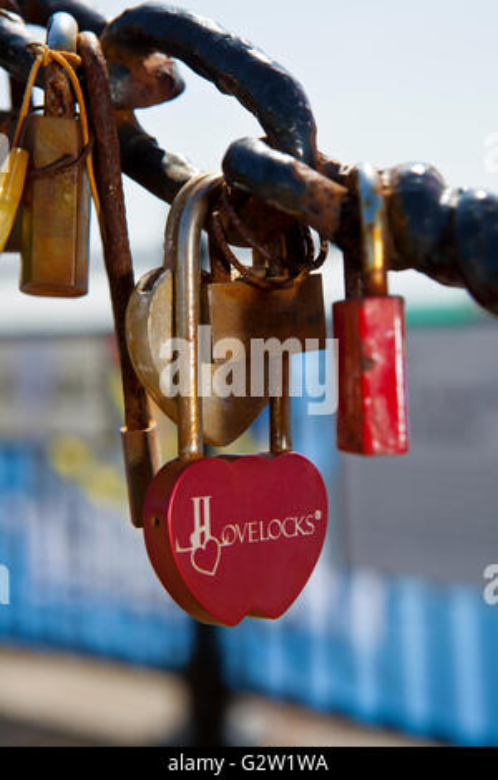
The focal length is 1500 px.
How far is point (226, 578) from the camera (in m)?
0.330
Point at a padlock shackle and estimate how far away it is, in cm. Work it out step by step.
Pixel: (190, 301)
Edge pixels: (186, 460), (190, 181)
Apparent size = √((190 - 186)² + (460 - 181)²) = 279 px
Real size ≈ 6.1 cm
Depth = focal length × real size / apparent size = 1500 × 6.1 / 279 = 32.8 cm
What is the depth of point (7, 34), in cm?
34.2
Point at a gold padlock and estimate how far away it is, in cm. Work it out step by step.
Pixel: (57, 186)
Edge pixels: (53, 296), (60, 14)
Apparent size = √((60 - 53)² + (296 - 14)²) = 282 px
Real size ≈ 6.4 cm
Depth = focal length × real size / apparent size = 1500 × 6.4 / 282 = 34.0 cm
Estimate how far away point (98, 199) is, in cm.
33.9
